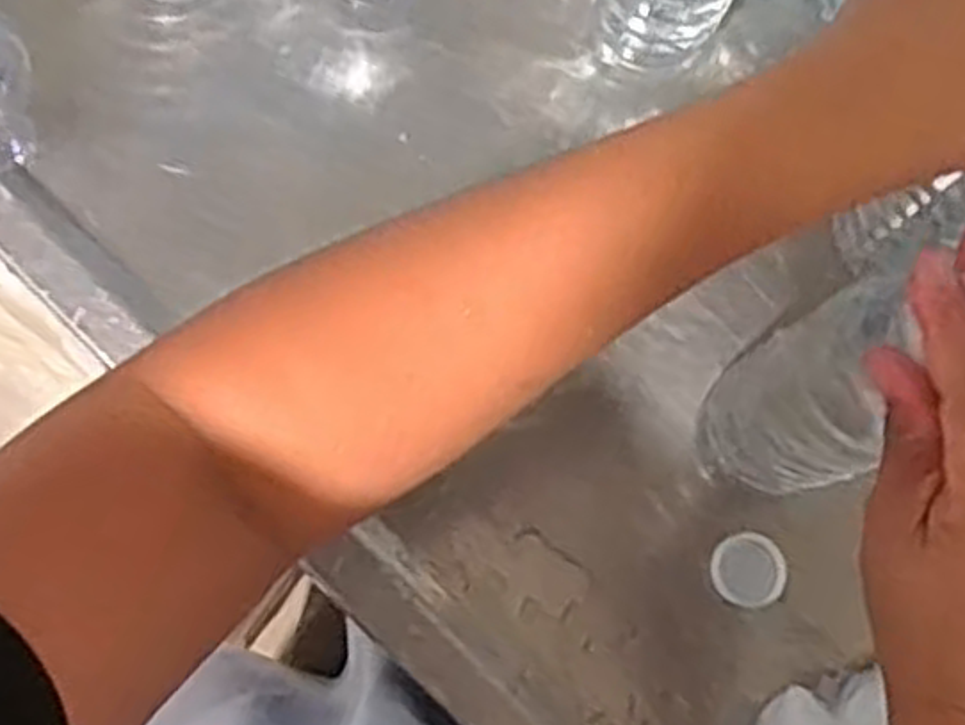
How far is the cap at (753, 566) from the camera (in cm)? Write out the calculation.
Endpoints: (707, 571), (789, 571)
Physical span ≈ 3.6 cm
Span in the image = 789 − 707 = 82 px
Focal length ≈ 1150 px
Distance = focal length × physical span / span in the image = 1150 × 3.6 / 82 = 50.5 cm
